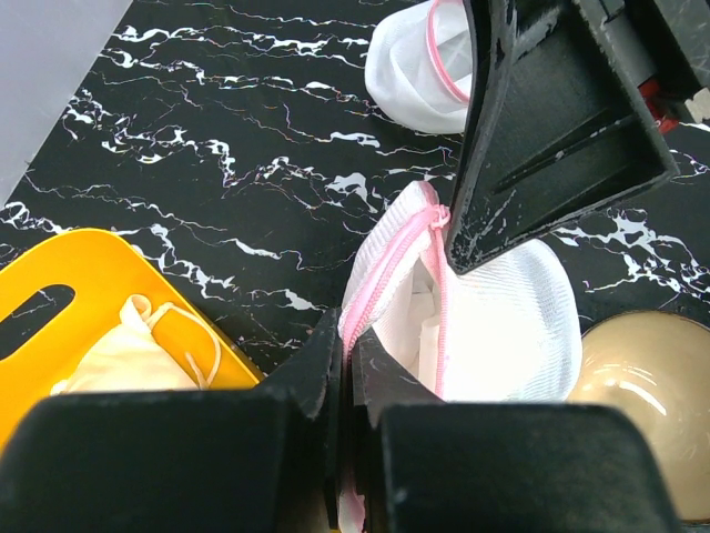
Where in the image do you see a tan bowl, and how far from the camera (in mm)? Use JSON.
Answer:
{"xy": [643, 389], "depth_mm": 320}

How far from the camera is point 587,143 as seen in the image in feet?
0.452

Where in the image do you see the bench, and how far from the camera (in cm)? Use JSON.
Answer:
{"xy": [222, 133], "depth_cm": 46.0}

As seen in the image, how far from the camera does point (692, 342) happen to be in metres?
0.290

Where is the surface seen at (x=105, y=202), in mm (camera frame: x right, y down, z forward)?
(-260, -70, 445)

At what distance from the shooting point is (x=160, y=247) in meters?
0.420

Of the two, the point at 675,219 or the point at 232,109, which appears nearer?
the point at 675,219

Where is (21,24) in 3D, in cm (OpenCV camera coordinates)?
(-33.9, -24.8, 43.4)

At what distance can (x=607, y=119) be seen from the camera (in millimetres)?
135

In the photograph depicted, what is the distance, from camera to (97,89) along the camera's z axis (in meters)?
0.502

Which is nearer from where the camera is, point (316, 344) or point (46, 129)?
point (316, 344)

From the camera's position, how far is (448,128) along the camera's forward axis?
1.317ft

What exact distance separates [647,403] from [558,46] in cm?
29.5

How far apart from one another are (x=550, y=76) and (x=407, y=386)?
11.1cm

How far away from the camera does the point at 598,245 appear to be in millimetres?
377

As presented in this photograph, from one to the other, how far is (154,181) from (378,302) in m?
0.408

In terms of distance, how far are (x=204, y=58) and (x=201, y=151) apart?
0.132m

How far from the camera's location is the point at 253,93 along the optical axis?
1.556 feet

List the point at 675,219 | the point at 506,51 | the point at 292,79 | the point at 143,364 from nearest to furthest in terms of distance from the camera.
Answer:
the point at 506,51
the point at 143,364
the point at 675,219
the point at 292,79
